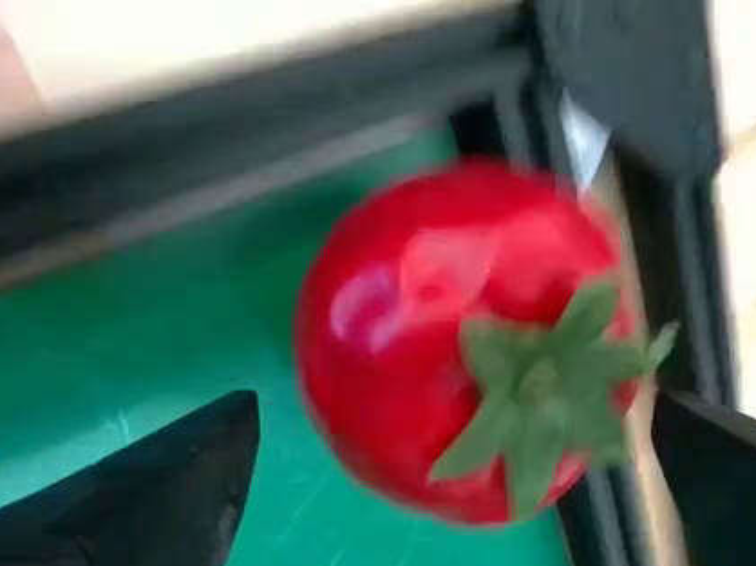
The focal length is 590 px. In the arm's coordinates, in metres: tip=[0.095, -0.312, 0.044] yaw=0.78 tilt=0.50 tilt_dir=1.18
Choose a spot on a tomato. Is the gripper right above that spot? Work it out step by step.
Tomato: at (472, 254)
Going straight down, the gripper lands at: (472, 424)
Gap right in the image ≈ 0.000 m
Gap up in the image ≈ 0.031 m
Image right, in the arm's axes = (cos(yaw), sin(yaw)) = (cos(0.78), sin(0.78)) = (0.711, 0.703)
Image up, in the arm's axes = (-sin(yaw), cos(yaw)) = (-0.703, 0.711)
Move = gap right · image right + gap up · image up = 0.000 · (0.711, 0.703) + 0.031 · (-0.703, 0.711) = (-0.022, 0.022) m
New position = tip + move = (0.095, -0.312) + (-0.022, 0.022) = (0.073, -0.290) m
Distance to move = √((-0.022)² + 0.022²) = 0.031 m
Lined up (within 0.02 m)? 0.031 ≥ 0.02, so no
